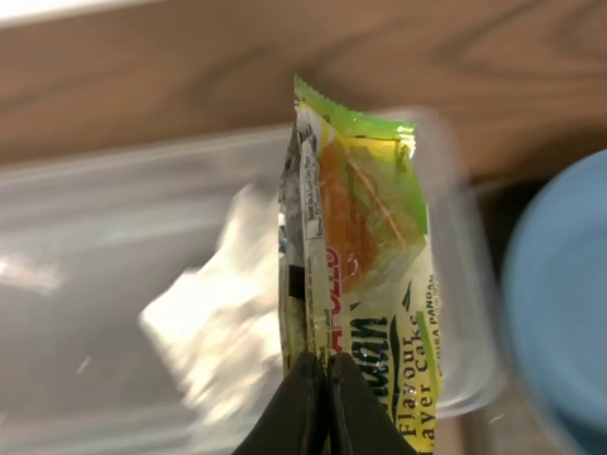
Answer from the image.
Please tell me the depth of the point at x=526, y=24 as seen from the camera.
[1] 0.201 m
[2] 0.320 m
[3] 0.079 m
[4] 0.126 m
[2]
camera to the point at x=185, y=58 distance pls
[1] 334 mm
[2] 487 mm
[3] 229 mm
[1]
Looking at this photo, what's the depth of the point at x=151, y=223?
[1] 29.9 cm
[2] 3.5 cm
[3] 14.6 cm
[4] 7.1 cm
[1]
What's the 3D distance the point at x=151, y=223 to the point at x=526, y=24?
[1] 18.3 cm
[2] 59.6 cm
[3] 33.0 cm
[3]
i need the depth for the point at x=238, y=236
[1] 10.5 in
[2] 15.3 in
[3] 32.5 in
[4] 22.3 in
[1]
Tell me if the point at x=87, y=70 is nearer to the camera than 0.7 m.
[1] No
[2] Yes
[2]
